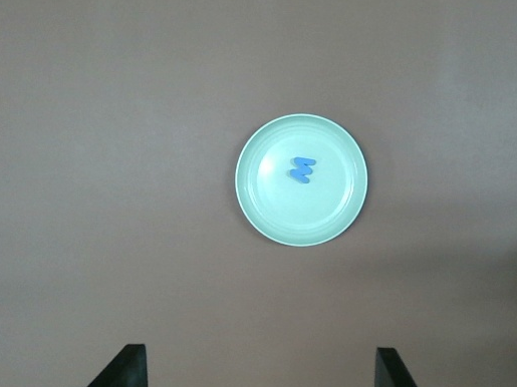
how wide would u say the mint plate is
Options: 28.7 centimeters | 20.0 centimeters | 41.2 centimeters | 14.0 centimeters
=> 20.0 centimeters
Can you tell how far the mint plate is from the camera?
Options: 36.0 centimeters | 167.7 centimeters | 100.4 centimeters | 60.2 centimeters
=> 60.2 centimeters
